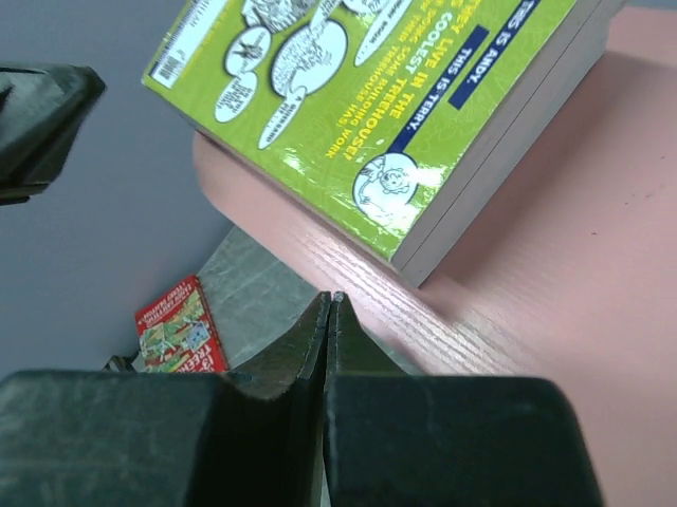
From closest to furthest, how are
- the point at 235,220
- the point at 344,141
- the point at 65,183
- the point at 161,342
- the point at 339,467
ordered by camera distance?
the point at 339,467 → the point at 344,141 → the point at 235,220 → the point at 65,183 → the point at 161,342

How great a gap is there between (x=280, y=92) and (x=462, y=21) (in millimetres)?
76

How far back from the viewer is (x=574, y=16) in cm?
12.1

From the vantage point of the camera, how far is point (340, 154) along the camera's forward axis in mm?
147

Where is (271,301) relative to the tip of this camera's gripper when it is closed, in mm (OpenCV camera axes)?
(-113, 60, 502)

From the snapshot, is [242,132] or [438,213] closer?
[438,213]

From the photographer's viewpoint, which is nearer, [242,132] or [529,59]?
[529,59]

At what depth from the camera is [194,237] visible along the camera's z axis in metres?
0.740

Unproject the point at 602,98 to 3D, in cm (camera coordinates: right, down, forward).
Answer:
(10.2, -6.1, 16.3)

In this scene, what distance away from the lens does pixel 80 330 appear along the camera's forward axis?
0.677 m

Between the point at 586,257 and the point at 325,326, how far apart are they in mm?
100

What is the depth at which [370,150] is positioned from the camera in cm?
14.1

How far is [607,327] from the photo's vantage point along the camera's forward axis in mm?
135

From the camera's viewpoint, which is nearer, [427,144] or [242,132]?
[427,144]

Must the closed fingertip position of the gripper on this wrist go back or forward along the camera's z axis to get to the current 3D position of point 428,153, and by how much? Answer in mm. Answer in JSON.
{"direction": "back", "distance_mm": 21}

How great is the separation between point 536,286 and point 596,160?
0.179 feet

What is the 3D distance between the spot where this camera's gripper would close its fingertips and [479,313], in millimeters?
55

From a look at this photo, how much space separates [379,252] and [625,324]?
0.276 ft

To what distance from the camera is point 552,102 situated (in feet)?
0.511

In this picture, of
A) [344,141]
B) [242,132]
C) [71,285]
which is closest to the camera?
[344,141]

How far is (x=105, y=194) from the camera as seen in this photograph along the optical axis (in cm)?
59.8

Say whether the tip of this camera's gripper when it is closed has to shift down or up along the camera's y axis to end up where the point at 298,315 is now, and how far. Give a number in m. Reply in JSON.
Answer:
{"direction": "down", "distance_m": 0.077}

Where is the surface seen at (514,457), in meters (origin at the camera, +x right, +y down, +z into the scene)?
(0.012, 0.015, 0.029)

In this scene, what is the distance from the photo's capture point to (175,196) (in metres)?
0.676

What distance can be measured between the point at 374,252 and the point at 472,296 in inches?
1.91

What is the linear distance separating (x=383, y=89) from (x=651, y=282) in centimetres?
11.0

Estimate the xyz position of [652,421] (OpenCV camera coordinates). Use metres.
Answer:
(0.091, 0.051, 0.122)
